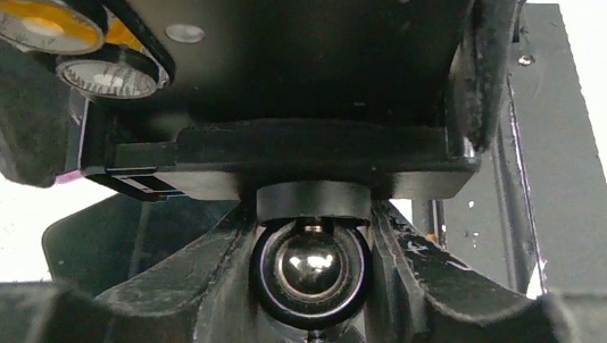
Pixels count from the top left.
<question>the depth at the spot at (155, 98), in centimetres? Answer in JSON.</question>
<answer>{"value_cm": 9.0}</answer>
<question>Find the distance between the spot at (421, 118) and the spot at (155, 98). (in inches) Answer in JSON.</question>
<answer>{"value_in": 2.0}</answer>
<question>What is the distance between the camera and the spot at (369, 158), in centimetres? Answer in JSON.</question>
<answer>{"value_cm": 9.3}</answer>
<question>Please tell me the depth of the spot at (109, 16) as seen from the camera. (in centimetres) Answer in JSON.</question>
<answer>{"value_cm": 6.5}</answer>
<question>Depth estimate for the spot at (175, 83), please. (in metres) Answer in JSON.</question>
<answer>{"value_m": 0.085}</answer>
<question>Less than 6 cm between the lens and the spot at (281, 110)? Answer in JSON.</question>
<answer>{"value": false}</answer>
